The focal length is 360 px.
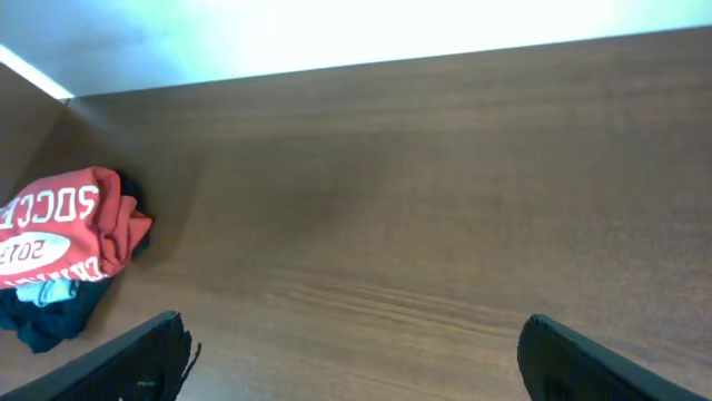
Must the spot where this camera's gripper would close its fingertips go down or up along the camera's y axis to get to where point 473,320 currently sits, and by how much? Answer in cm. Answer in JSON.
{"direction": "down", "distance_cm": 9.7}

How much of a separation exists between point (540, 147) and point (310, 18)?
39.6cm

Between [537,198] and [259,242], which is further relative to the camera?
[259,242]

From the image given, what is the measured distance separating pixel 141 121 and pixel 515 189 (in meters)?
0.758

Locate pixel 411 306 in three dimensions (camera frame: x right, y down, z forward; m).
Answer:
(0.068, 0.126, 0.421)

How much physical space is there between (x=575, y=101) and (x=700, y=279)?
9.57 inches

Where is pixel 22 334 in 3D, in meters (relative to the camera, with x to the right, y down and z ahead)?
(-0.469, 0.192, 0.509)

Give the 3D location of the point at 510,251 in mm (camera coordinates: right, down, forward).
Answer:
(181, 60, 413)

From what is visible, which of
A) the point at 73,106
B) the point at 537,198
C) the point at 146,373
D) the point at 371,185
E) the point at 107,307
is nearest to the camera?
the point at 146,373

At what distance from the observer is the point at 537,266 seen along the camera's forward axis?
0.396 m

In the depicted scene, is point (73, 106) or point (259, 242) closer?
point (259, 242)

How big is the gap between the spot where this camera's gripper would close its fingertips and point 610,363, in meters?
0.056

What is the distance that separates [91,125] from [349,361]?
0.830 meters

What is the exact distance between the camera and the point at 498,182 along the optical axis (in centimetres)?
45.5

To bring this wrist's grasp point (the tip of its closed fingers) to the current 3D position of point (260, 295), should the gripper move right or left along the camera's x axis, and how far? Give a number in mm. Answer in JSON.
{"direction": "left", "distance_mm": 125}

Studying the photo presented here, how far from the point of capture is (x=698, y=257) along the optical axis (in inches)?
13.91

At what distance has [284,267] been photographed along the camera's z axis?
0.499 meters

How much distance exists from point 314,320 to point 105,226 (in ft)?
1.179

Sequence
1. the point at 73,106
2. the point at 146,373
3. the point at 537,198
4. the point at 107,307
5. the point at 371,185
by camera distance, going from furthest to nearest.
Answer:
the point at 73,106 → the point at 107,307 → the point at 371,185 → the point at 537,198 → the point at 146,373

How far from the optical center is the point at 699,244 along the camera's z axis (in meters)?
0.358

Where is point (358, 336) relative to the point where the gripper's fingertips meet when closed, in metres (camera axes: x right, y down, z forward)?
(0.007, 0.128, 0.331)

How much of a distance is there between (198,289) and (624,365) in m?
0.552

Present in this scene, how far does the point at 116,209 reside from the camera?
56.5 cm

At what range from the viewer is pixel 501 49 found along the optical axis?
549 mm

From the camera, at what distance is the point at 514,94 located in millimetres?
506

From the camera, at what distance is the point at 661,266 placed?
36.0cm
